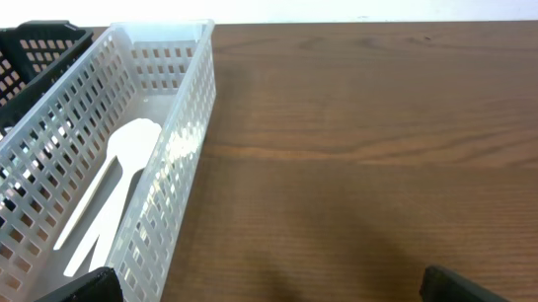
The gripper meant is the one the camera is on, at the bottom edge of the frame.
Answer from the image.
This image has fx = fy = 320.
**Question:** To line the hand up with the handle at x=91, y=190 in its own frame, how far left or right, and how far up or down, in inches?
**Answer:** You'd move 6.5 inches to the left and 2.6 inches down.

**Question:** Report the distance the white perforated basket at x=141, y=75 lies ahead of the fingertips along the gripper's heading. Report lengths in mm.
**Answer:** The white perforated basket at x=141, y=75 is 337 millimetres ahead.

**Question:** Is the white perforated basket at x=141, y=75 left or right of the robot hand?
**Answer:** The white perforated basket at x=141, y=75? left.

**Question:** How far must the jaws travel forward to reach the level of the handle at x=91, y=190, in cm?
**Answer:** 19.5 centimetres forward.

